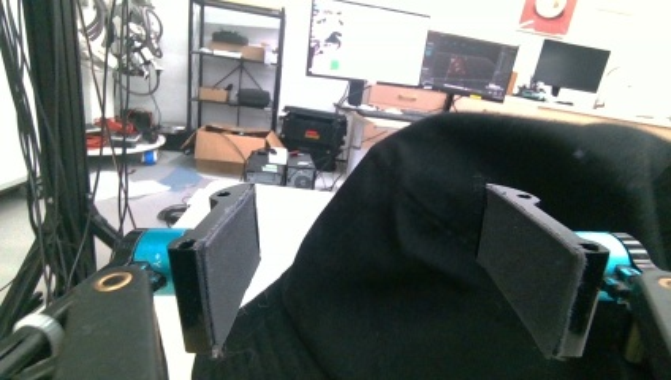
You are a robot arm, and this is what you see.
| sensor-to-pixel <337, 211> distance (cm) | 16.2 |
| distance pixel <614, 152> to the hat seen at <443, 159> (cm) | 5.7 |
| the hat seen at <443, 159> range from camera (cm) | 14.5 |
